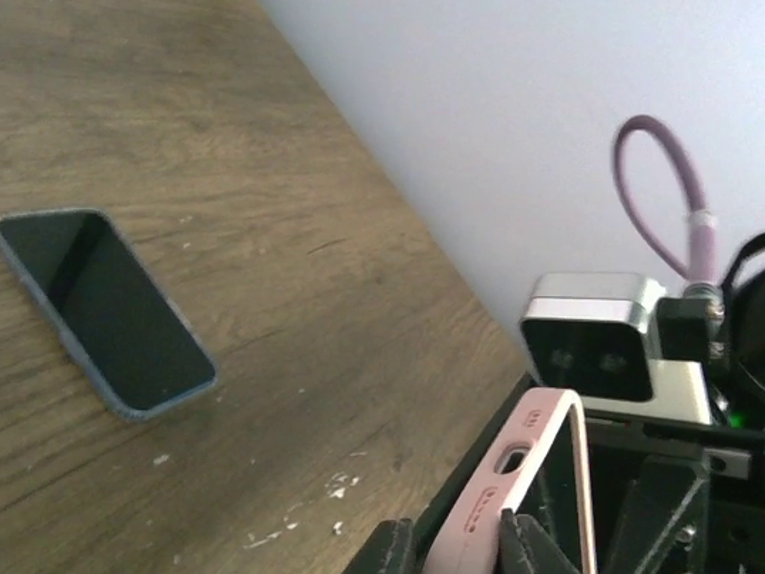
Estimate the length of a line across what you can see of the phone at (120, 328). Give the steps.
Actual size ≈ 15.2 cm
Endpoints: (36, 212), (175, 404)
Size in pixels = sqrt((175 - 36)^2 + (404 - 212)^2) = 237 px
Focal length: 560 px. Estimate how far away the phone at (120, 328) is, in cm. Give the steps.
Depth = focal length * actual size / size in pixels = 560 * 15.2 / 237 = 35.9 cm
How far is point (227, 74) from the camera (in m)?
0.59
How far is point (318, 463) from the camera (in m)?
0.42
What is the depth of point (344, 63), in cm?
75.7
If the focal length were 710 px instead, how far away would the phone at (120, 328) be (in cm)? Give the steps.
Depth = focal length * actual size / size in pixels = 710 * 15.2 / 237 = 45.5 cm
